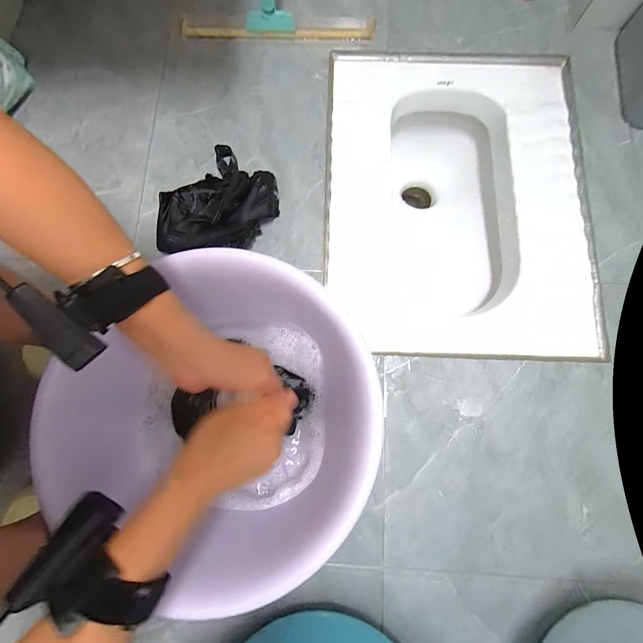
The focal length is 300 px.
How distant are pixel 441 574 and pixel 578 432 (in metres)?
0.27

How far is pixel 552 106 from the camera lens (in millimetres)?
530

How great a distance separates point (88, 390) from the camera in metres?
0.38

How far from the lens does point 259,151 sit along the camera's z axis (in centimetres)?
51.5

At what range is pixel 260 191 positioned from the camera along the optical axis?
1.492ft

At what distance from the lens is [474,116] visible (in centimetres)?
56.6

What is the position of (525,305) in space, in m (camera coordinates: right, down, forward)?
(0.311, -0.024, 0.465)

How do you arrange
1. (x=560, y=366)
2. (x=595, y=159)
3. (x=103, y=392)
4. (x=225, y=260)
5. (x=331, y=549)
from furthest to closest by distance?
(x=595, y=159), (x=560, y=366), (x=103, y=392), (x=225, y=260), (x=331, y=549)

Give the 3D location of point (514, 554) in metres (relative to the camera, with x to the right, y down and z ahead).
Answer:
(0.254, 0.306, 0.399)

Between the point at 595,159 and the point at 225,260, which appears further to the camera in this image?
the point at 595,159

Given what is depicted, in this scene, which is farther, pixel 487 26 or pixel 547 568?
pixel 487 26

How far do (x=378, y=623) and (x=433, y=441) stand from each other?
0.23 metres

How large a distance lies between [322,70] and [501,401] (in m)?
0.64

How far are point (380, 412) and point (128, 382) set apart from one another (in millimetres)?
331

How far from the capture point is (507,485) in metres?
0.41

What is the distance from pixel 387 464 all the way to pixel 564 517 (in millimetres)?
241

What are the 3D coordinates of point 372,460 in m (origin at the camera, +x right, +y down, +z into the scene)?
(0.053, 0.143, 0.312)

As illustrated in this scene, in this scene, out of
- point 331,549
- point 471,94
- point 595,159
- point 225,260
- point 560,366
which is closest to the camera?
point 331,549

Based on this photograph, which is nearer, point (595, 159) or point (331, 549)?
point (331, 549)

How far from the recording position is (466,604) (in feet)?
1.27

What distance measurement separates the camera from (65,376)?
0.37 m

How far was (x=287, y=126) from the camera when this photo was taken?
0.52 meters

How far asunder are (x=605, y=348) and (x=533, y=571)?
32.5 cm
